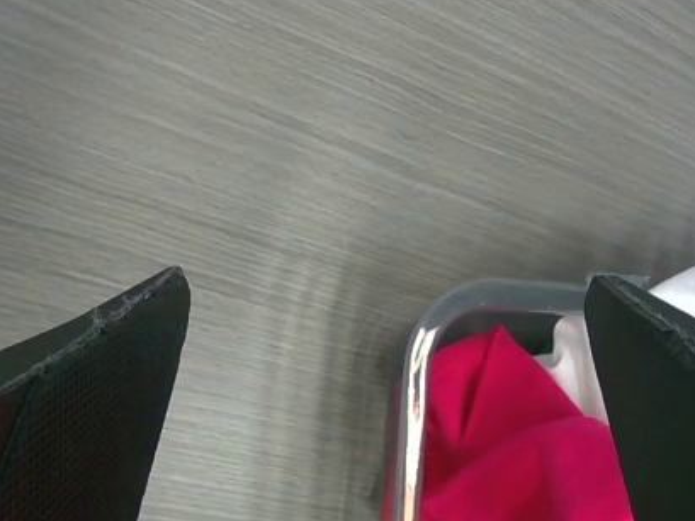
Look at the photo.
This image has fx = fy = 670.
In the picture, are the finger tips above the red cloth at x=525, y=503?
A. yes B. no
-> A
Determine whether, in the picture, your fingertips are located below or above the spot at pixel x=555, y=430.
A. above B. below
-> A
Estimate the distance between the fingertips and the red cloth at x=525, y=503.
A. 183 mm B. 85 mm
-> A
